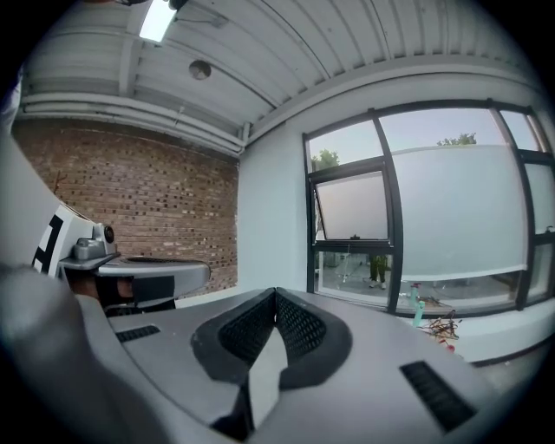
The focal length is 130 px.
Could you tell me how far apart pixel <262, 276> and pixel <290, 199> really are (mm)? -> Around 1029 mm.
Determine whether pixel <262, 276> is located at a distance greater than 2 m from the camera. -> No.
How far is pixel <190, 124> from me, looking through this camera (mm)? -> 1209 mm.
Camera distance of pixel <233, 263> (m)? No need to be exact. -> Estimated at 1.98 m.
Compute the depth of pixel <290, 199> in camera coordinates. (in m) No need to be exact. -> The depth is 1.41 m.
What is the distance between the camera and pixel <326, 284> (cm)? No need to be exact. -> Somewhere near 161 cm.
